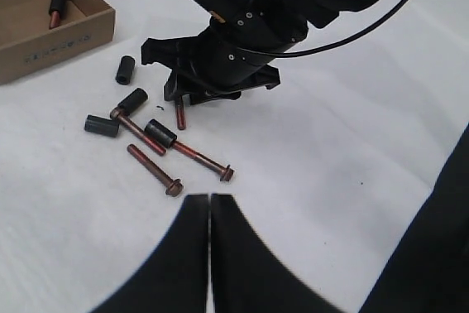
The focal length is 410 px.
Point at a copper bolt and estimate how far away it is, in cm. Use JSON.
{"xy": [117, 114], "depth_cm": 43.8}
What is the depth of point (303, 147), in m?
0.50
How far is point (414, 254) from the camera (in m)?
0.45
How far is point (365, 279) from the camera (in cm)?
41.4
